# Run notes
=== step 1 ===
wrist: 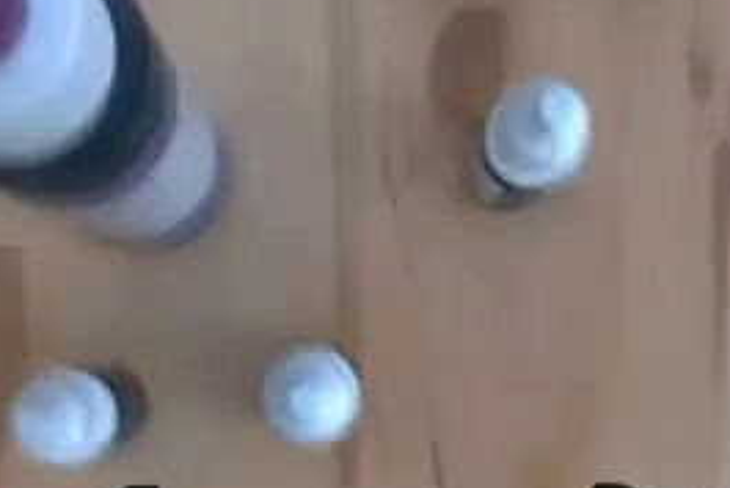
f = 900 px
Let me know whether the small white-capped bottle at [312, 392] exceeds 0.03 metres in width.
no

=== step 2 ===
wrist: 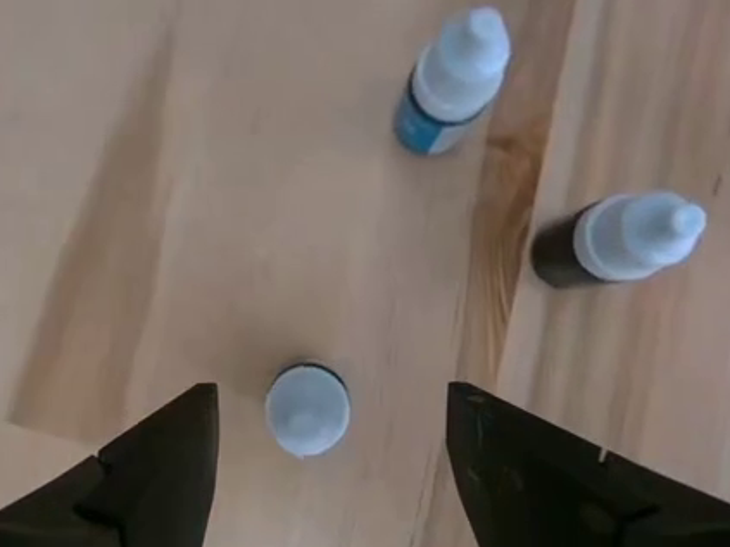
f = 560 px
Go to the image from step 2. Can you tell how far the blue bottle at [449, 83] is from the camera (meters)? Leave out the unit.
0.110

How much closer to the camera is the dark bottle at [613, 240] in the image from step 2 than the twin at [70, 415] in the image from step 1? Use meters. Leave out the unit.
0.050

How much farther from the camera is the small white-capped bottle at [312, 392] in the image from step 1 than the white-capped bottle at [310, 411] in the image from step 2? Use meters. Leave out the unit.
0.048

